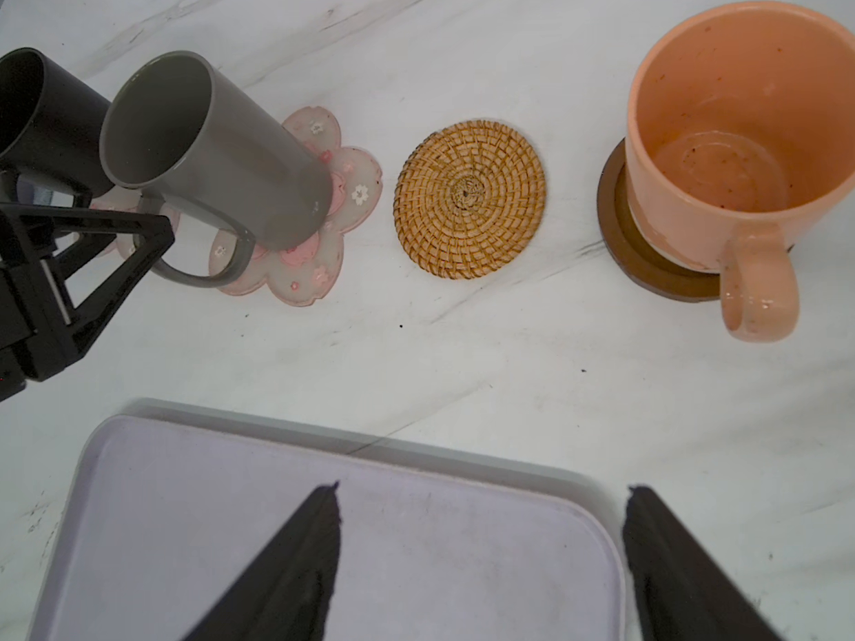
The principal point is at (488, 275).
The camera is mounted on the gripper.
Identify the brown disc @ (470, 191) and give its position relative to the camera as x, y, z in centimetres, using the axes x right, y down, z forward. (-0.6, -4.3, 31.2)
